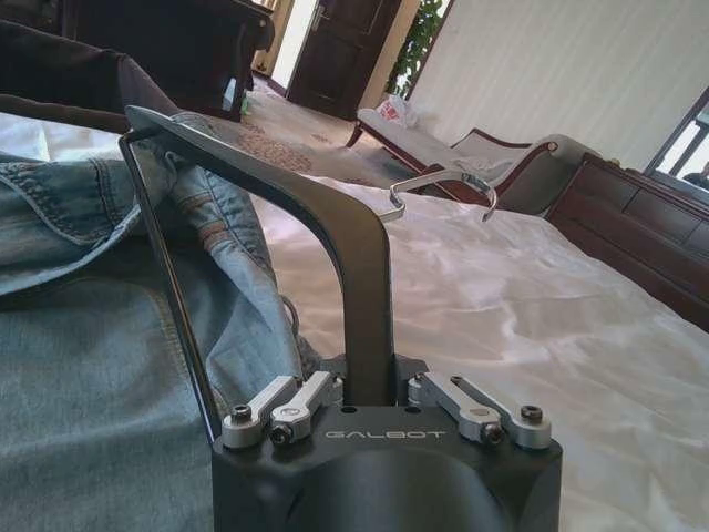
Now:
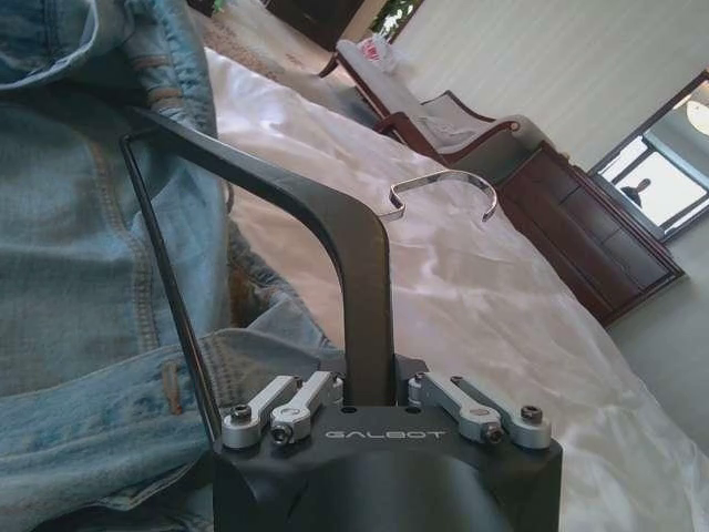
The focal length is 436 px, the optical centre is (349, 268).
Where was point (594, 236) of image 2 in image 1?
[672, 237]
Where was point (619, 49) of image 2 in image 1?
[641, 44]
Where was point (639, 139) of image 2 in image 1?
[693, 123]
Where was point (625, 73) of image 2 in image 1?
[655, 65]
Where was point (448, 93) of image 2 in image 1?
[474, 131]
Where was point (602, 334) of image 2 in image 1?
out of view
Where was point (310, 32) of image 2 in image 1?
[330, 109]
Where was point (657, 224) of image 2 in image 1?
out of view
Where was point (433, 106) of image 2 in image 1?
[463, 147]
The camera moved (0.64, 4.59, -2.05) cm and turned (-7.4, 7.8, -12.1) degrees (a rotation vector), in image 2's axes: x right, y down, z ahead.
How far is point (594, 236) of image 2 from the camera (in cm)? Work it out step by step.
Same point in image 1: (672, 237)
Lens distortion: small
Corrected for the turn = (672, 237) rotated by (7.4, -7.8, 12.1) degrees = (595, 243)
Shift in y = 243 - 236 = 7 px, too small to triangulate
Depth ≈ 262.9 cm
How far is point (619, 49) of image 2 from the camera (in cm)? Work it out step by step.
Same point in image 1: (641, 44)
Lens distortion: small
Corrected for the turn = (641, 44) rotated by (7.4, -7.8, 12.1) degrees = (621, 52)
Shift in y = 52 - 49 = 3 px, too small to triangulate
Depth ≈ 300.0 cm
